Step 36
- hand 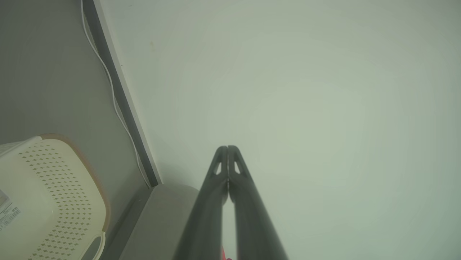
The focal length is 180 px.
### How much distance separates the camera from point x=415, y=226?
roughly 1.011 m

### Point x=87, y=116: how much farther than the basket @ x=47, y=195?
roughly 0.162 m

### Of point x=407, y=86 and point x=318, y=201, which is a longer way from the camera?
point x=318, y=201

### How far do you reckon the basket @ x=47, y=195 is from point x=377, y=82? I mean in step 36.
roughly 1.106 m

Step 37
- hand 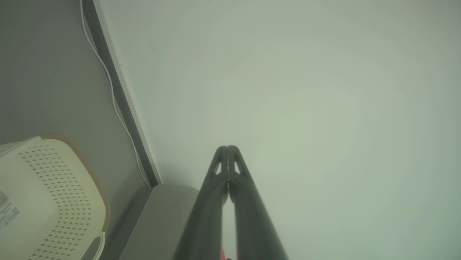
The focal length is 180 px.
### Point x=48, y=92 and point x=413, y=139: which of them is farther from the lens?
point x=413, y=139

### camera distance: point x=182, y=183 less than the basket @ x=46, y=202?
no

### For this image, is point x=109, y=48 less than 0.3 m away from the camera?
no

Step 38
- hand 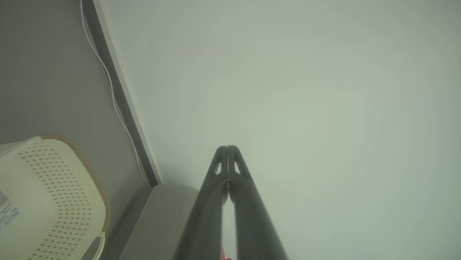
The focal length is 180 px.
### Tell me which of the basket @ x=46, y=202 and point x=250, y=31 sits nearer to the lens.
the basket @ x=46, y=202

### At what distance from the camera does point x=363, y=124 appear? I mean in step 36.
roughly 0.732 m

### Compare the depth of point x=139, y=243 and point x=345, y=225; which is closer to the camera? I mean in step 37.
point x=139, y=243

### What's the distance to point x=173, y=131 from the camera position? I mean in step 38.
roughly 0.798 m

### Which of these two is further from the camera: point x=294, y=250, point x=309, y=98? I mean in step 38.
point x=294, y=250

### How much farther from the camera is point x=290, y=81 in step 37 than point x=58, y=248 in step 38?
0.279 m

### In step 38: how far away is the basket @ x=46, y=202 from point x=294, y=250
roughly 1.368 m

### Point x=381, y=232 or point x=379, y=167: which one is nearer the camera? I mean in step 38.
point x=379, y=167

